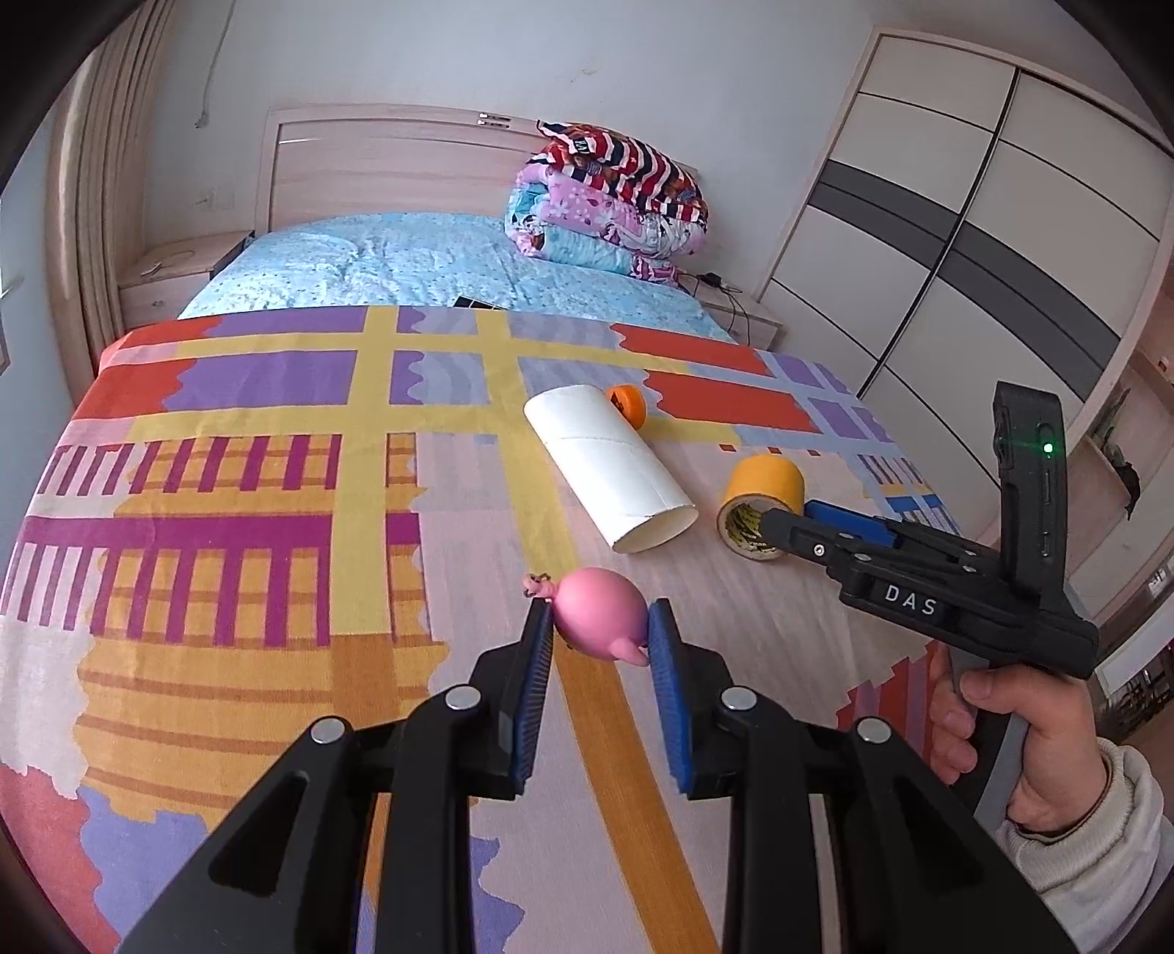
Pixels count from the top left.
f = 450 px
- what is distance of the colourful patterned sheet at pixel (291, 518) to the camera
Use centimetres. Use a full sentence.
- The depth of the colourful patterned sheet at pixel (291, 518) is 17.1 cm.
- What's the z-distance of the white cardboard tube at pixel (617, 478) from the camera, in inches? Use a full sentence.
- The range from the camera to the white cardboard tube at pixel (617, 478) is 8.3 in.
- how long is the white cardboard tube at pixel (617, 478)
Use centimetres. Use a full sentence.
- In the real world, the longest dimension of the white cardboard tube at pixel (617, 478) is about 10.3 cm.
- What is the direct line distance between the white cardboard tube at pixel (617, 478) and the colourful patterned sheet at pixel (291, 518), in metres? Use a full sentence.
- From the white cardboard tube at pixel (617, 478) to the colourful patterned sheet at pixel (291, 518) it is 0.155 m.
